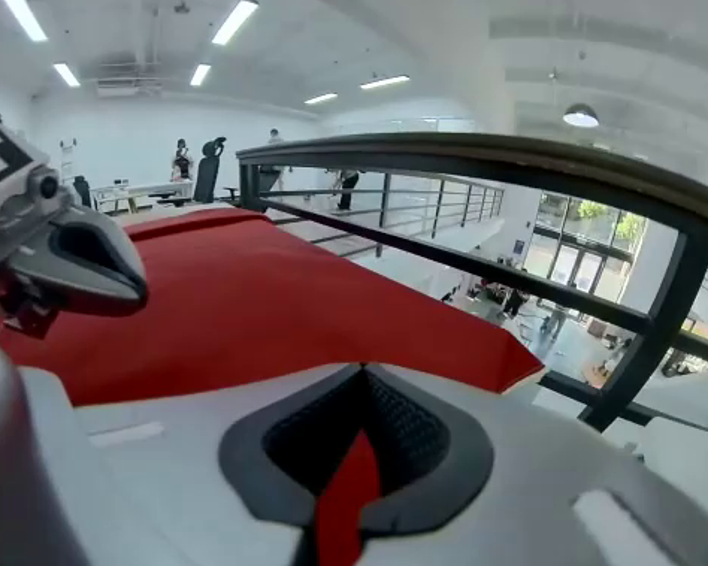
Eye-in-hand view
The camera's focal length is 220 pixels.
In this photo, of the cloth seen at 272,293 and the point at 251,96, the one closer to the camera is the cloth seen at 272,293.
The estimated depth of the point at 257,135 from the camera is 18.0 feet.
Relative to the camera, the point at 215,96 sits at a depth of 13.7 feet.
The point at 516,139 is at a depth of 0.9 feet.
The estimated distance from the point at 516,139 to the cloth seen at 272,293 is 1.5 feet.
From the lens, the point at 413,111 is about 14.5 feet away.
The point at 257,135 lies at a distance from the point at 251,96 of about 3.7 feet.
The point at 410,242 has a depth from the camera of 1.6 feet.
